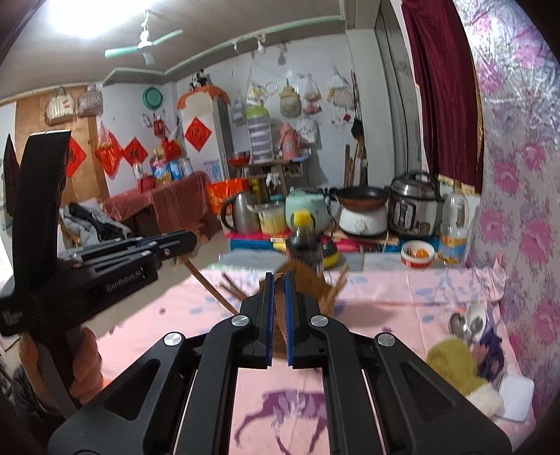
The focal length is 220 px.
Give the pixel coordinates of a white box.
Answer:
(516, 396)

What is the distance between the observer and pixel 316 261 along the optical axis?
0.41 metres

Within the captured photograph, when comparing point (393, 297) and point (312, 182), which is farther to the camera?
point (312, 182)

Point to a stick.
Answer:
(210, 291)

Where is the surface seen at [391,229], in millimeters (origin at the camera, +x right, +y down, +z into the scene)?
(494, 23, 871)

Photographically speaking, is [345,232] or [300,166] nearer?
[345,232]

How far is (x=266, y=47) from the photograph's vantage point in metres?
1.96

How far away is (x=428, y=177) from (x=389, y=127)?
1.38m

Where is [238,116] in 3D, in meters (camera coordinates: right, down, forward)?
(-0.525, -1.333, 2.403)

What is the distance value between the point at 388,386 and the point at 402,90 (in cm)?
243.8

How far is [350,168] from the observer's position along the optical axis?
7.386 ft

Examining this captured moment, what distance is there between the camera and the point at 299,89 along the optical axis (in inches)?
82.32

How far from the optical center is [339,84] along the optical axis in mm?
1919

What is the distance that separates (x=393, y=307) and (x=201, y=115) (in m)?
2.62

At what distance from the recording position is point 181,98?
7.222 feet

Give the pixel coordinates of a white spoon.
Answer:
[476, 315]

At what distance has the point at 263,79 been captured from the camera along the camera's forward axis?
2155 mm

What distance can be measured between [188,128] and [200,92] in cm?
47.5

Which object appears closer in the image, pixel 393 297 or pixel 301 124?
pixel 393 297

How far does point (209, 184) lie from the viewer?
2276 millimetres

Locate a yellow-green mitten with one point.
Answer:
(455, 361)
